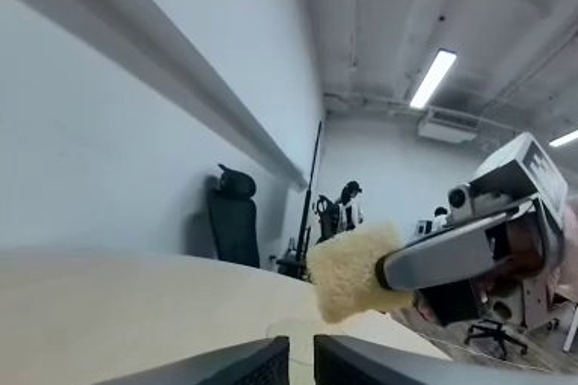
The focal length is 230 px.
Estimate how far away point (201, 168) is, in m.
1.134
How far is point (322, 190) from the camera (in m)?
4.132
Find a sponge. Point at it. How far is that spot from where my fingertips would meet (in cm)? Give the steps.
Where the fingertips would meet: pixel (319, 327), depth: about 11.0 cm
Sponge: pixel (340, 263), depth: about 15.0 cm
Forward = object depth - fingertip depth = 15.0 - 11.0 = 4.0 cm
Right of the fingertips: about 1.7 cm
Down from the fingertips: about -2.6 cm
Total distance = sqrt(forward^2 + right^2 + down^2) = sqrt(4.0^2 + 1.7^2 + (-2.6)^2) = 5.1 cm
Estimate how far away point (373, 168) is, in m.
4.032
